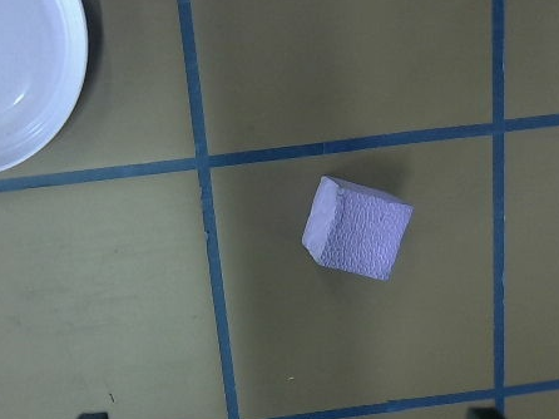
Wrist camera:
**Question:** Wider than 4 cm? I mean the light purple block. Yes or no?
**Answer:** Yes

